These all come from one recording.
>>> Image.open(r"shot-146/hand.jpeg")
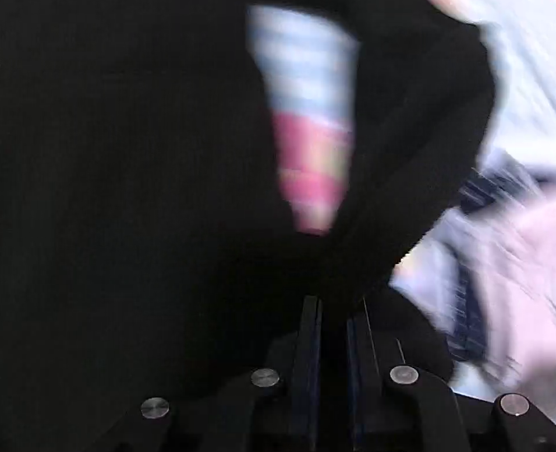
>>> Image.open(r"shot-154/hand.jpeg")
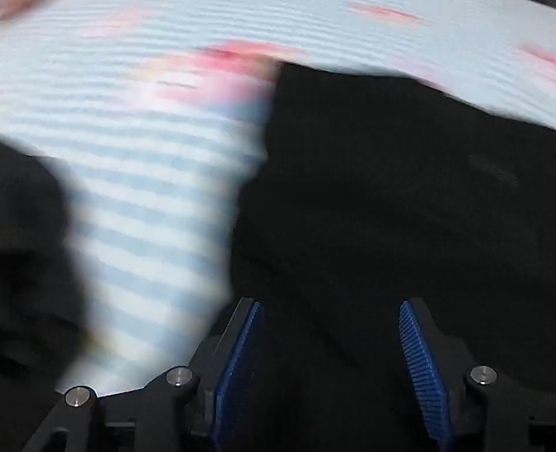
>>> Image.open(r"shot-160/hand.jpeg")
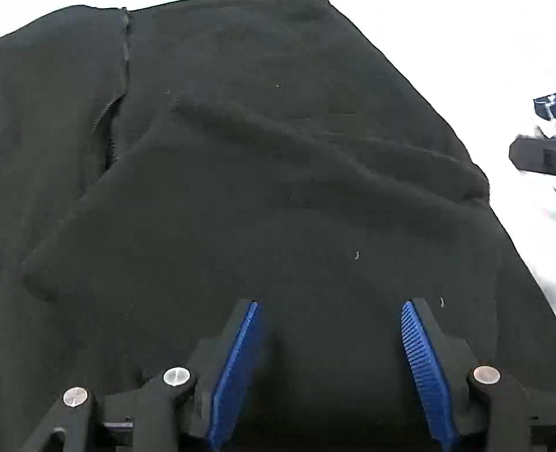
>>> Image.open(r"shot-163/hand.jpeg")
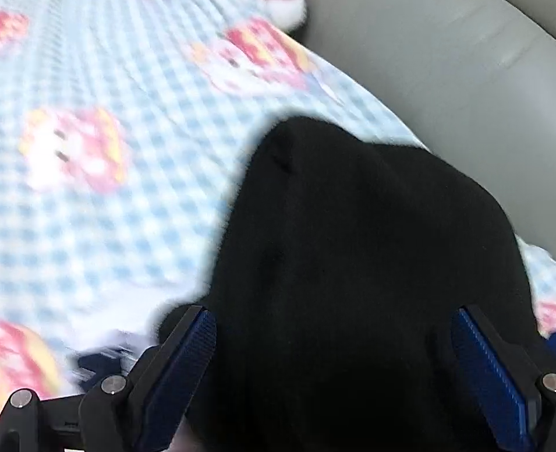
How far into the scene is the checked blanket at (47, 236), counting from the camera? It's roughly 357 millimetres from the lens.
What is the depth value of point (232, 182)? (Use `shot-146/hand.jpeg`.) 172 millimetres.
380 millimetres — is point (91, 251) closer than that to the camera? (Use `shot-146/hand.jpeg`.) Yes.
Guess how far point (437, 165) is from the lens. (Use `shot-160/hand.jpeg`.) I'd estimate 202 millimetres.
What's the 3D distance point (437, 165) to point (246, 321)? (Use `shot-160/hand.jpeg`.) Looks like 157 millimetres.
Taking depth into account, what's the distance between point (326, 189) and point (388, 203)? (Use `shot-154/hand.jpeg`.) It comes to 32 millimetres.
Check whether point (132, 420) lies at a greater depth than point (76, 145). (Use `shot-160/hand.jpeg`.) No.
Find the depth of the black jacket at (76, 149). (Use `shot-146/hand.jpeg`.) Roughly 165 millimetres.
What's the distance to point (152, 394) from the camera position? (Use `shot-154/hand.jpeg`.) About 70 millimetres from the camera.
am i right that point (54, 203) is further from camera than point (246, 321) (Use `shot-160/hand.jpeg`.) Yes.
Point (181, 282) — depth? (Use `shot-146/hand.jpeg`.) 162 millimetres or so.
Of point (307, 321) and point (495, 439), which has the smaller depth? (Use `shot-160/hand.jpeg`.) Point (495, 439).
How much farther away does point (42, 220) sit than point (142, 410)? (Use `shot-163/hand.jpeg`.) Roughly 294 millimetres.
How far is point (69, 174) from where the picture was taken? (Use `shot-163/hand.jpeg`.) 401 millimetres, roughly.
